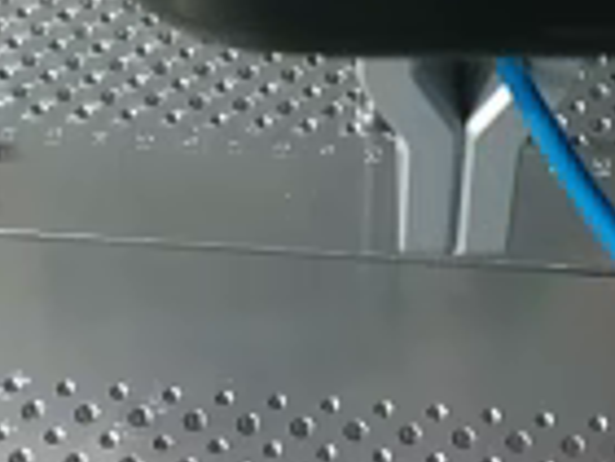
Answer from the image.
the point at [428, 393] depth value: 50.5 centimeters
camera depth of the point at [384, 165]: 57.2 centimeters
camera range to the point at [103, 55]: 61.5 centimeters
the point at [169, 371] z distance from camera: 51.2 centimeters
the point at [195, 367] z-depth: 51.3 centimeters
